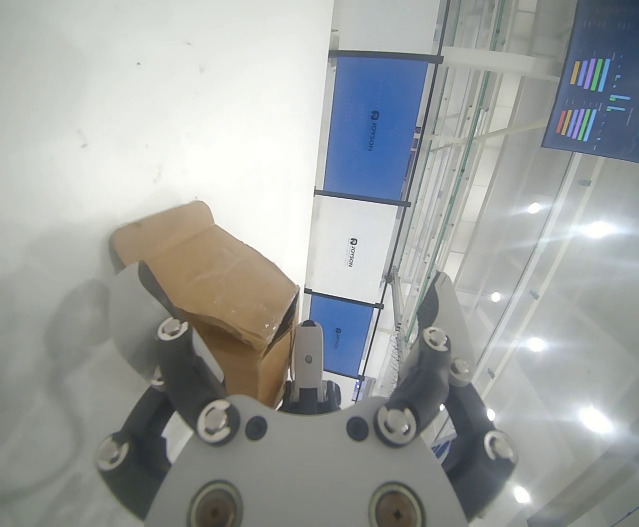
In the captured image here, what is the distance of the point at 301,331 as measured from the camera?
17.3 centimetres

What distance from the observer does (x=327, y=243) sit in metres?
3.403

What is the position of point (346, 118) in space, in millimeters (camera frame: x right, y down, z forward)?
(414, -1712, 2786)

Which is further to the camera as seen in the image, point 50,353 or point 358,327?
point 358,327

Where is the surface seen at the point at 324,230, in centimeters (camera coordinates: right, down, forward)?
(19.2, -46.0, 335.5)

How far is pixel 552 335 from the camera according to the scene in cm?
356.2

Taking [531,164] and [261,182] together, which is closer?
[261,182]

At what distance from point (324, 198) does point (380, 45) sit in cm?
173.0

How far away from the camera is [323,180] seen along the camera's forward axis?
10.268 feet

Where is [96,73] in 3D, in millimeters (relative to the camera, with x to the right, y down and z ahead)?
(-92, -81, 92)

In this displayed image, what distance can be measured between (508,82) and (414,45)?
1848 mm

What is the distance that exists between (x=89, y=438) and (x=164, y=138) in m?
0.174

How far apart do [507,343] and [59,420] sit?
5.901m

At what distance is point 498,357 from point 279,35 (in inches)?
239.31

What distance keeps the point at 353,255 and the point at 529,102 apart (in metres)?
3.209

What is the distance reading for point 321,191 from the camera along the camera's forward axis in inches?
125.10

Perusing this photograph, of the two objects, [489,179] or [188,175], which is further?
[489,179]

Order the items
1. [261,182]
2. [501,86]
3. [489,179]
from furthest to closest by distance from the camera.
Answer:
[489,179] → [501,86] → [261,182]

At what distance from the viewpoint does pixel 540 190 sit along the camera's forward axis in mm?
3462

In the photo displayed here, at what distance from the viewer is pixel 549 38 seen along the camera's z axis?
2529mm

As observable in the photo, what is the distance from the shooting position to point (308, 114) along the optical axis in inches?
14.91

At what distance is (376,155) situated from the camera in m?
2.815

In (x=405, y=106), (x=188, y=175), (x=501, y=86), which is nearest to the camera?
(x=188, y=175)
